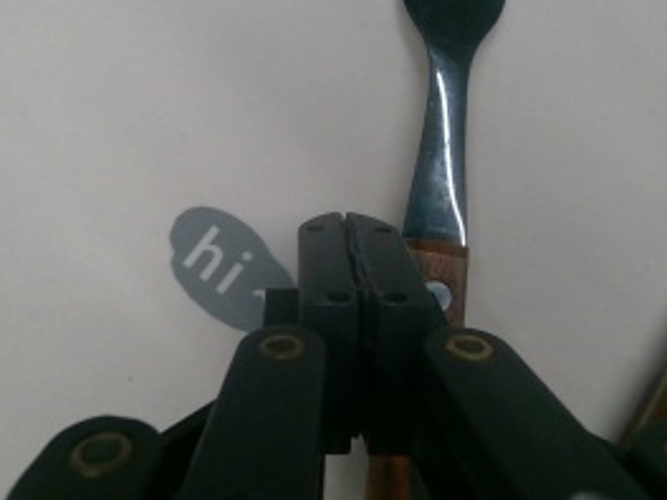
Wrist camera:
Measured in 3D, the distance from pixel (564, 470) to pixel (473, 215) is 7 cm.
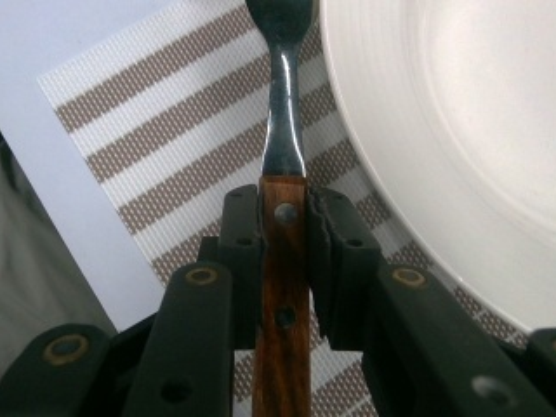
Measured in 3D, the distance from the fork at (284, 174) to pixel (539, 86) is 12 cm.
